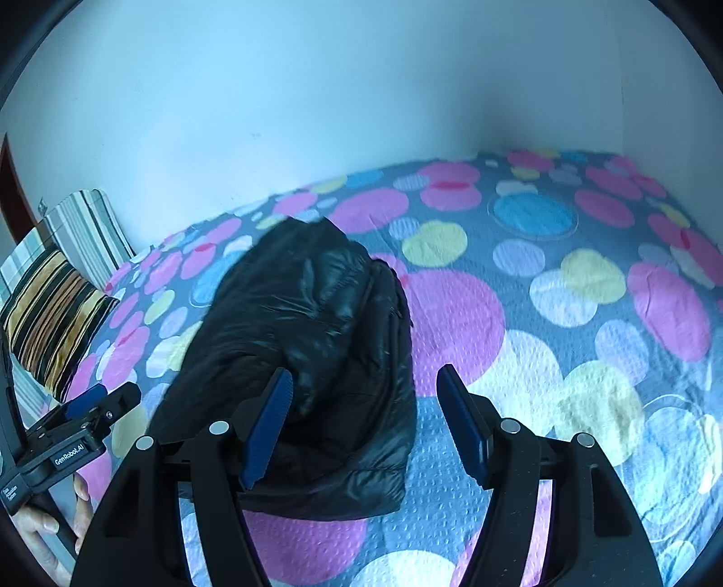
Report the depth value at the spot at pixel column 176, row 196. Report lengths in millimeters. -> 726
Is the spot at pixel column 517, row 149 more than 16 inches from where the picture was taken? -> Yep
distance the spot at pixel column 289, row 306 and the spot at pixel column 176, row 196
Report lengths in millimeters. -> 866
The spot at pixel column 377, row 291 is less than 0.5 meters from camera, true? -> Yep
